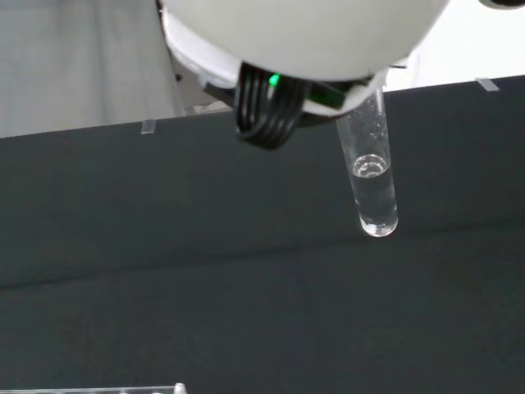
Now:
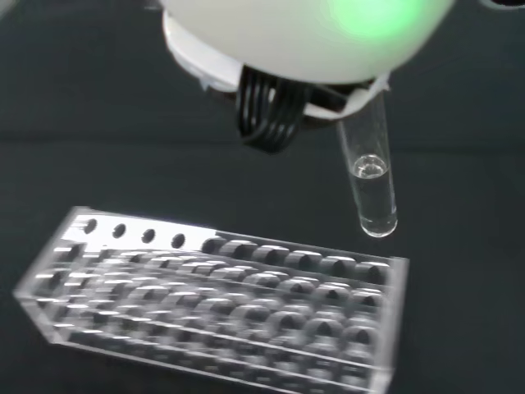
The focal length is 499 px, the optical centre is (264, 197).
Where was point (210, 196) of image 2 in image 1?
[22, 342]
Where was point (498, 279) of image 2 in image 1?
[297, 374]
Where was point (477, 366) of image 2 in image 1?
out of view
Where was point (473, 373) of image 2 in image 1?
out of view
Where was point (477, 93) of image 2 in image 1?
[282, 194]
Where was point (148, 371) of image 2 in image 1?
out of view
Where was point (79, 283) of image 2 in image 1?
out of view
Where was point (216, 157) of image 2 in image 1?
[33, 298]
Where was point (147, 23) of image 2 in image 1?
out of view
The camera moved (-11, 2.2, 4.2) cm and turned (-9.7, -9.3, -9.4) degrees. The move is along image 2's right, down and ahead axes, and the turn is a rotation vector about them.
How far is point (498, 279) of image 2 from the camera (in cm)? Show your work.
Match in image 1: (297, 374)
Lens distortion: small
Corrected for the turn = (297, 374) rotated by (9.7, 9.3, 9.4) degrees = (354, 296)
Shift in x = 354 − 498 = -144 px
Pixels from centre = 354 − 264 = 90 px
Depth = (focal length × move right − pixels from centre × move ahead) ÷ shift = (499 × (-11) − 90 × 4.2) ÷ (-144) = (-5489 − 378) ÷ (-144) = -5867 ÷ (-144) = 40.7 cm
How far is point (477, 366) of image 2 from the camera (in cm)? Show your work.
Match in image 1: out of view, so can't triangulate
Depth ≈ 36.7 cm
